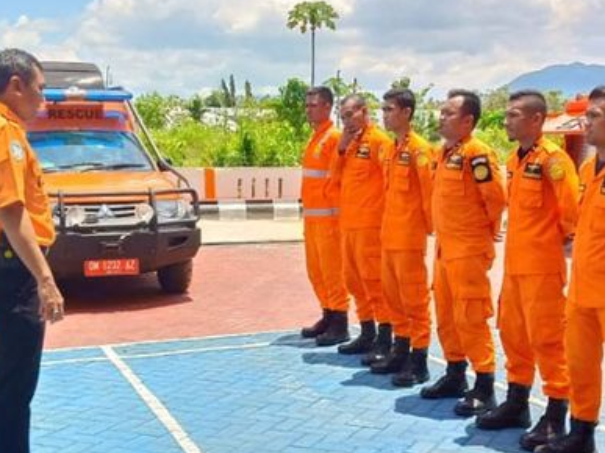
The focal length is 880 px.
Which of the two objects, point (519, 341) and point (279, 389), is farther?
point (279, 389)

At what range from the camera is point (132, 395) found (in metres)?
5.66

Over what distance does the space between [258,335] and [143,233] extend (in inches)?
72.4

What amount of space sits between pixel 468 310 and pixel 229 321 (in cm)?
357

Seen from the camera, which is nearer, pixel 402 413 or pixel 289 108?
pixel 402 413

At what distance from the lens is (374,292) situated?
649 centimetres

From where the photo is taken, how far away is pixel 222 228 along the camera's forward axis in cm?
1604

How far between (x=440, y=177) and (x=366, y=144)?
122 centimetres

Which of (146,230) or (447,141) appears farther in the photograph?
(146,230)

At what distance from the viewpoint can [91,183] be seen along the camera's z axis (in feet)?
29.1

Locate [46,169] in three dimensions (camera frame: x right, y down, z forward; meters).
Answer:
(-2.70, -0.60, 9.29)

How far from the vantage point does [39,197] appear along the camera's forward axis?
153 inches

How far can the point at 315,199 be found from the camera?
22.8 feet

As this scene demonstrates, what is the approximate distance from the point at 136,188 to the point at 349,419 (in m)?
4.43

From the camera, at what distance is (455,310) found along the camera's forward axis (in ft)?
16.9

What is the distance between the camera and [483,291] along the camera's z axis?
5.08 m

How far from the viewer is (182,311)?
8.70m

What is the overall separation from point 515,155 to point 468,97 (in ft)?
1.77

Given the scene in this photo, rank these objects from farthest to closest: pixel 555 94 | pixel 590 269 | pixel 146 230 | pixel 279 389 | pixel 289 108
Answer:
pixel 555 94
pixel 289 108
pixel 146 230
pixel 279 389
pixel 590 269

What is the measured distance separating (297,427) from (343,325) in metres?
2.13

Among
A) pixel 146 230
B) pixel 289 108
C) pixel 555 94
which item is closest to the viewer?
pixel 146 230

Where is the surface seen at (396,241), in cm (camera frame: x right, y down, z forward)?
(63, 10, 584)

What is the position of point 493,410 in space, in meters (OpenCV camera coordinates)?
(1.10, 1.06, 5.04)
